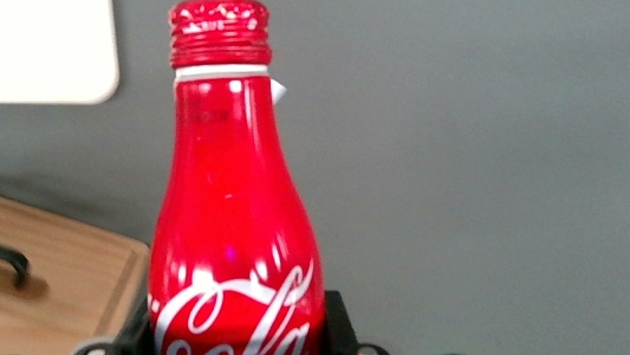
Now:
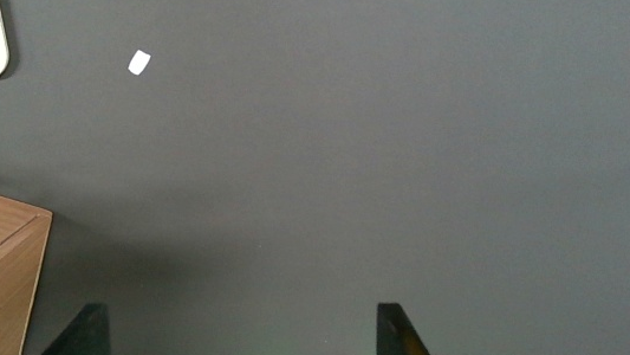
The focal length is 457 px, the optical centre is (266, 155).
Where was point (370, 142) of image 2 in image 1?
[504, 191]
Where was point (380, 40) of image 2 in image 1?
[538, 86]
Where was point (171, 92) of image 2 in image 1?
[300, 128]
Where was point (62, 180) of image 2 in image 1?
hidden
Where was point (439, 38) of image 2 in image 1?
[601, 88]
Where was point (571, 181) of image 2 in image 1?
out of view
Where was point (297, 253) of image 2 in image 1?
[404, 296]
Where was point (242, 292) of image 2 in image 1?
hidden
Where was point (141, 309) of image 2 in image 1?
hidden
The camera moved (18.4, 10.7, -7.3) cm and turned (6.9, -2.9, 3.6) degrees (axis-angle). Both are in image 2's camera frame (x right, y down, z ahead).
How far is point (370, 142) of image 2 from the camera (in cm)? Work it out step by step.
Match in image 1: (504, 191)
Lens distortion: small
Without the rotation = (504, 191) rotated by (-6.9, 2.9, -3.6) degrees = (542, 232)
Disparity in x = 542 - 370 = 172 px
Pixels from centre = 542 - 266 = 276 px
Depth = (focal length * move right - pixels from centre * move ahead) / disparity = (457 * 18.4 - 276 * (-7.3)) / 172 = (8408.8 - (-2014.8)) / 172 = 10423.6 / 172 = 60.6 cm
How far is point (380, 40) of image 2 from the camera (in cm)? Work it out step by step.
Match in image 1: (538, 86)
Lens distortion: small
Without the rotation = (538, 86) rotated by (-6.9, 2.9, -3.6) degrees = (563, 122)
Disparity in x = 563 - 380 = 183 px
Pixels from centre = 563 - 266 = 297 px
Depth = (focal length * move right - pixels from centre * move ahead) / disparity = (457 * 18.4 - 297 * (-7.3)) / 183 = (8408.8 - (-2168.1)) / 183 = 10576.9 / 183 = 57.8 cm
